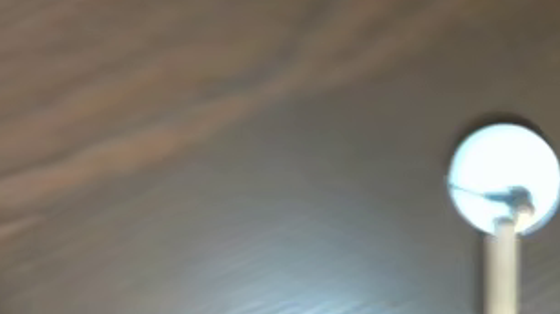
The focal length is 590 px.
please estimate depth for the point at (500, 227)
25.6 centimetres

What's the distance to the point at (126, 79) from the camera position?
28.4 centimetres

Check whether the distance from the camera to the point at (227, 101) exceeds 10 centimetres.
Yes

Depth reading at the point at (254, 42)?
27.4 centimetres

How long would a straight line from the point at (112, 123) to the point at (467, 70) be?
16.4 centimetres

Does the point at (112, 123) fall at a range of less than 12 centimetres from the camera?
No

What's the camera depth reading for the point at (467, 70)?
26.1 centimetres

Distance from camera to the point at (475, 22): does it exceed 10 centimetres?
Yes

